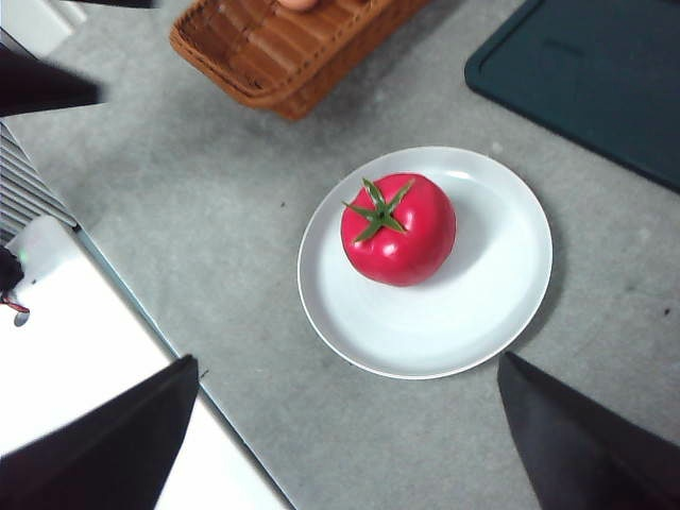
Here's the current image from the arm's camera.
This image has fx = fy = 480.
For a two-finger grasp, how wide is the plate at (468, 308)? A rough figure will do. Answer: 0.19 m
Tell me the distance between the plate at (468, 308) and the tomato at (398, 227). A rough figure will do. Answer: 0.08 m
From where this photo was taken, how far away is the plate at (468, 308)? A rough figure will do. Answer: 0.34 m
